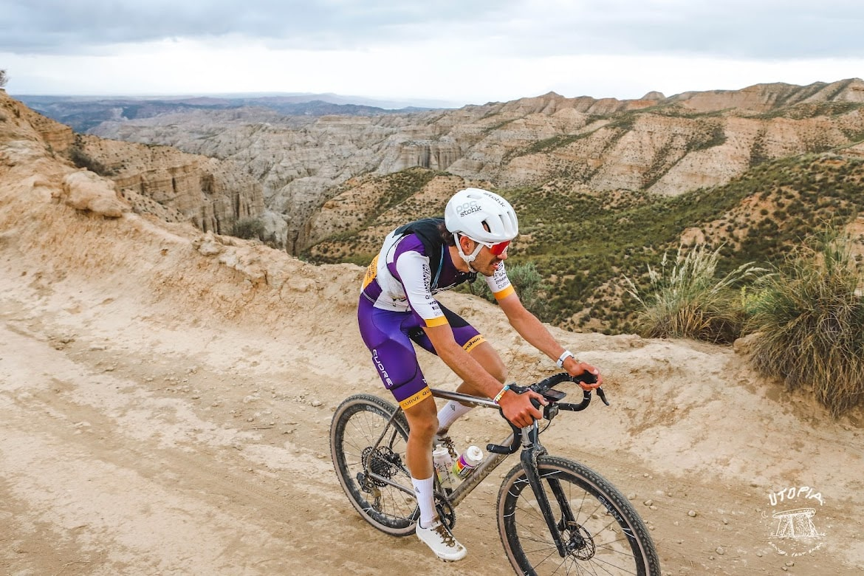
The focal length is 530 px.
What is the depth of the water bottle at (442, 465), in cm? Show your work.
Endpoints: (441, 444), (446, 487)
Physical size: about 30.9 cm
Size in pixels = sqrt((446 - 441)^2 + (487 - 444)^2) = 43 px
Depth = focal length * physical size / size in pixels = 530 * 30.9 / 43 = 380.9 cm
